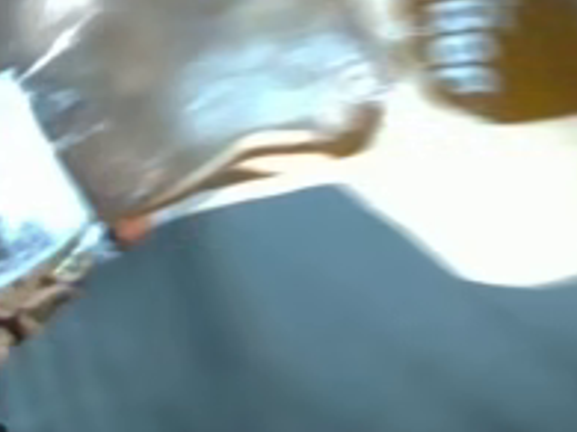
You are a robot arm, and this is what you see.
Q: Calculate the distance from the surface at column 217, row 273 to the surface at column 537, row 110.
(A) 7.3 centimetres
(B) 11.7 centimetres
A: B
Q: Quick sanity check: the surface at column 25, row 122 more than 10 centimetres out from the camera?
(A) Yes
(B) No
A: A
Q: Less than 54 centimetres between the lens and the surface at column 19, row 181?
(A) Yes
(B) No
A: A
Q: Looking at this photo, would you say the surface at column 217, row 273 is nearer to the camera than the surface at column 537, row 110?
(A) No
(B) Yes
A: A
Q: The surface at column 318, row 78 and the surface at column 36, row 430: which one is nearer to the camera?
(A) the surface at column 36, row 430
(B) the surface at column 318, row 78
A: B
